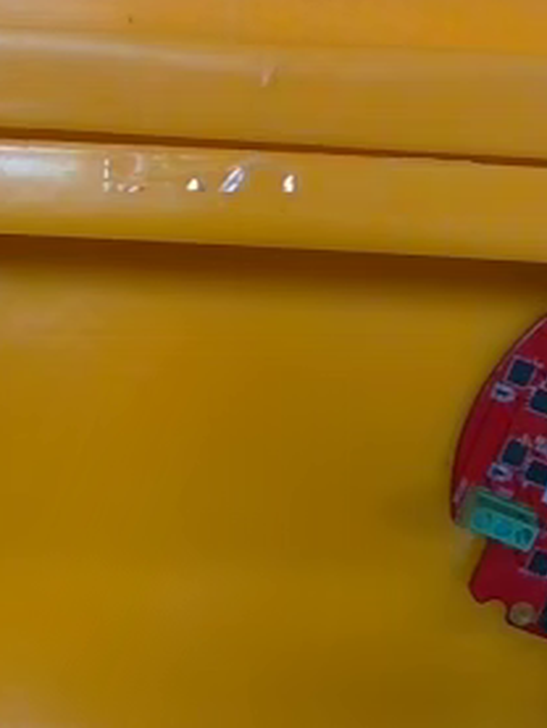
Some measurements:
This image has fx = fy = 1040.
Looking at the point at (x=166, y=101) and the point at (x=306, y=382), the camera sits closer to the point at (x=166, y=101).
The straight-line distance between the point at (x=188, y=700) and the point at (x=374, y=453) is 80 millimetres.
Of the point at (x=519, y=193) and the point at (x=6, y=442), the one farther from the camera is the point at (x=6, y=442).
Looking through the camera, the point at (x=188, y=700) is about 261 millimetres away.
